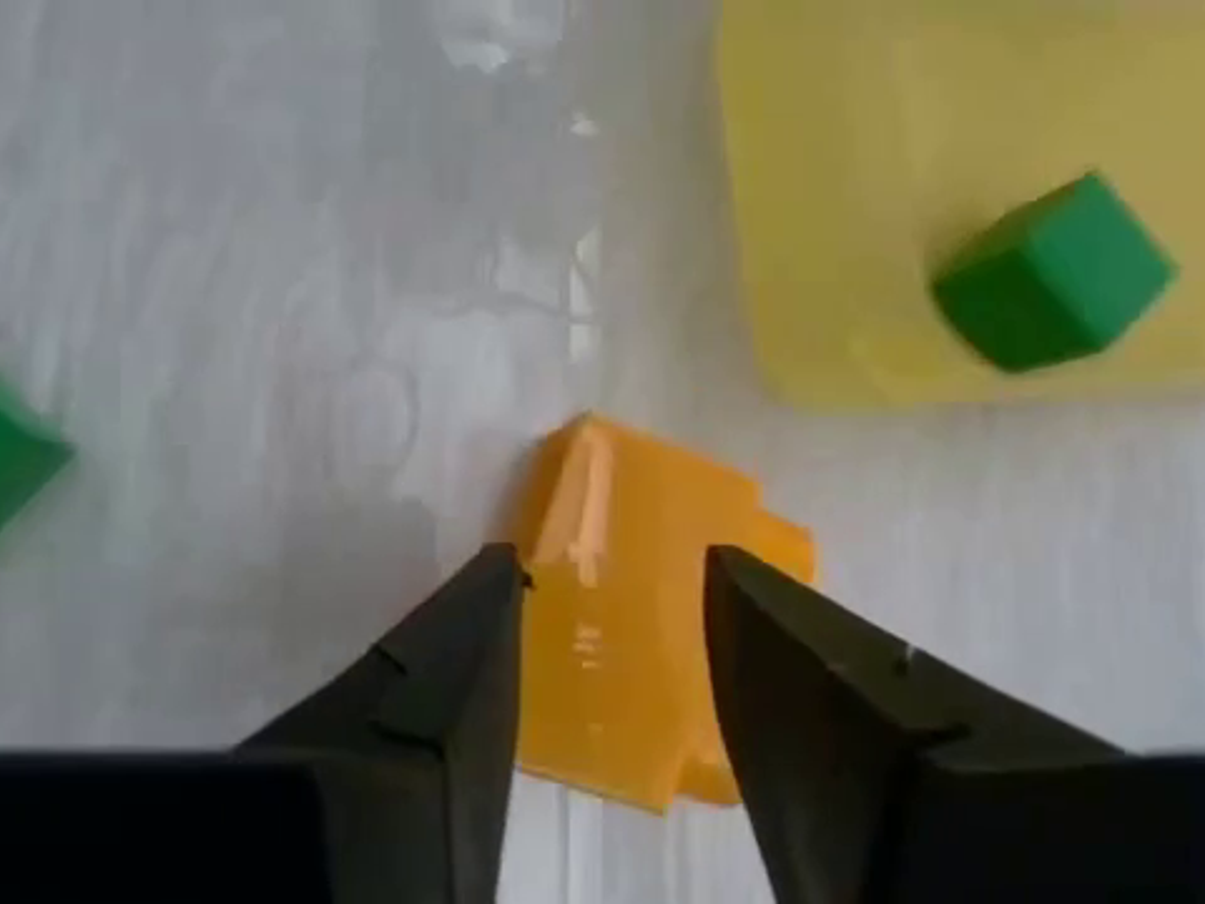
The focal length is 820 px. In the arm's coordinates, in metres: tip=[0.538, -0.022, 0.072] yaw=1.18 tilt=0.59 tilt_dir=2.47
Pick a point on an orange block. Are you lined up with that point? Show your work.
Orange block: pixel (626, 603)
Spot straight below the gripper: (556, 596)
Offset right in the image ≈ 0.012 m
Offset up in the image ≈ -0.001 m
Image right, in the arm's axes = (cos(yaw), sin(yaw)) = (cos(1.18), sin(1.18)) = (0.381, 0.925)
Image up, in the arm's axes = (-sin(yaw), cos(yaw)) = (-0.925, 0.381)
Move = offset right * image right + offset up * image up = 0.012 * (0.381, 0.925) + (-0.001) * (-0.925, 0.381) = (0.005, 0.011) m
Target = tip + move = (0.538, -0.022) + (0.005, 0.011) = (0.543, -0.011) m
Length of the move = sqrt(0.005^2 + 0.011^2) = 0.012 m
Lined up (within 0.02 m)? 0.012 < 0.02, so yes
